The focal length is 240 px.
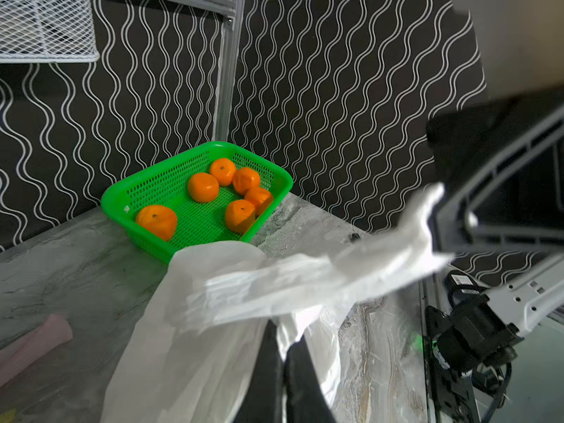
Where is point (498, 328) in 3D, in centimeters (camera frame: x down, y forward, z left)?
(17.0, 36.9, -33.9)

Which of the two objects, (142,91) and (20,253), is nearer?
(20,253)

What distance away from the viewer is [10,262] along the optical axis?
15.63 inches

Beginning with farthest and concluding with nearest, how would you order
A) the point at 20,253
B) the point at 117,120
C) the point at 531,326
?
the point at 117,120
the point at 20,253
the point at 531,326

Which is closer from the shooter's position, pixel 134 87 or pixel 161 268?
pixel 161 268

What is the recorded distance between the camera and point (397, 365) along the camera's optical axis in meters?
0.440

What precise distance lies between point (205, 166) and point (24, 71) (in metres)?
0.359

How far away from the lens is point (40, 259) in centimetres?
41.3

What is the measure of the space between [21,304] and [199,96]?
0.573m

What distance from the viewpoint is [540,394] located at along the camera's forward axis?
18.18 inches

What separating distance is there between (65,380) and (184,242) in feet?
0.809

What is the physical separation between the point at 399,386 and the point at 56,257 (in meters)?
0.625

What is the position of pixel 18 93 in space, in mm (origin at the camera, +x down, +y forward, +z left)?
(-168, 359, 398)

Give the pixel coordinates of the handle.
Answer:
(302,277)

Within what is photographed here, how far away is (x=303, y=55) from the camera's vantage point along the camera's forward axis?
0.618 m

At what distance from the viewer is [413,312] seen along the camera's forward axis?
537 mm

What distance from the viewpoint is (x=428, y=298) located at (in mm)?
581

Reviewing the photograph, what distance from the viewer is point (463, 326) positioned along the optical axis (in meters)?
0.399
